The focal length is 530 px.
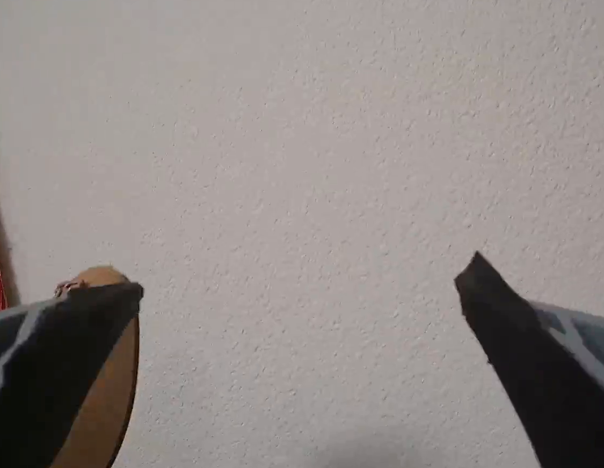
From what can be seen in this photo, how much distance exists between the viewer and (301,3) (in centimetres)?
39.1

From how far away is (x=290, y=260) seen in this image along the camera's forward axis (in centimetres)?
40.0

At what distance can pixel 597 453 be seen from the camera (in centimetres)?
7.5

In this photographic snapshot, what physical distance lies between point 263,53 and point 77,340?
0.350 meters

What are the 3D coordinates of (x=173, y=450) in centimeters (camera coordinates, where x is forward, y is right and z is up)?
(44.7, -10.7, -18.3)

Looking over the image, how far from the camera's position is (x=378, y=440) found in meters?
0.376

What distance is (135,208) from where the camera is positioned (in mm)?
458

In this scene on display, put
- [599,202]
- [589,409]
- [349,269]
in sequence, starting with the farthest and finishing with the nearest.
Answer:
1. [349,269]
2. [599,202]
3. [589,409]

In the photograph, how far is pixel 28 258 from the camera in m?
0.515

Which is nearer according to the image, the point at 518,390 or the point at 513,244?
the point at 518,390

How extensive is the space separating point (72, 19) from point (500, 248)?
0.451 m

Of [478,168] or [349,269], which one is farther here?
[349,269]

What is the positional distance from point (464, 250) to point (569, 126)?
0.105m

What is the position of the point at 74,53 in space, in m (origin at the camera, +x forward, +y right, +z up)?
(0.488, -0.227, 0.176)

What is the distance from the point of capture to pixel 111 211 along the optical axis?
18.47 inches

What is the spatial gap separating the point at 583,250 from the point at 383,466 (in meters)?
0.200

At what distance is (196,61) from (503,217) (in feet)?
0.907

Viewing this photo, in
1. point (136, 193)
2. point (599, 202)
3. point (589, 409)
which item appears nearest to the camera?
point (589, 409)

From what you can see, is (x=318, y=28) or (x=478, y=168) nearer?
(x=478, y=168)

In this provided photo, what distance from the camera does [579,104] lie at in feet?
1.042

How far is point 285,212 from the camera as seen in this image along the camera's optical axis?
401mm

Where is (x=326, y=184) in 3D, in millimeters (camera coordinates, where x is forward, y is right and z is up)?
(388, 18, 35)

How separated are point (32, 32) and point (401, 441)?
1.716ft
